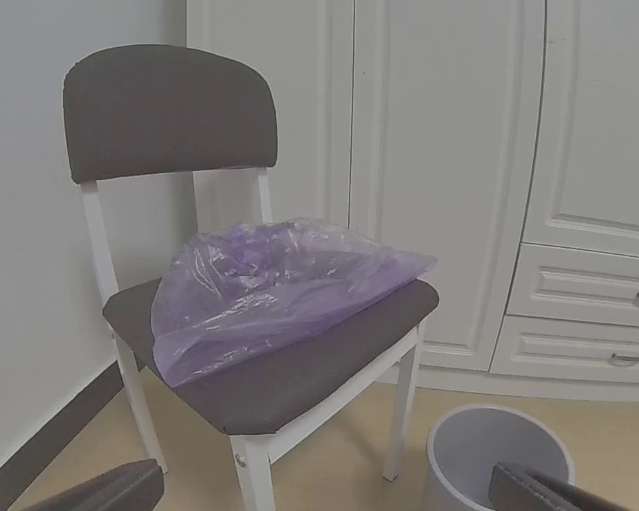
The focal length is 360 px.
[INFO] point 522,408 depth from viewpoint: 842 mm
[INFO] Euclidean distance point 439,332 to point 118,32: 1164 mm
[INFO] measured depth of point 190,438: 751 mm
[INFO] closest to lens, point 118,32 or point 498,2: Point 498,2
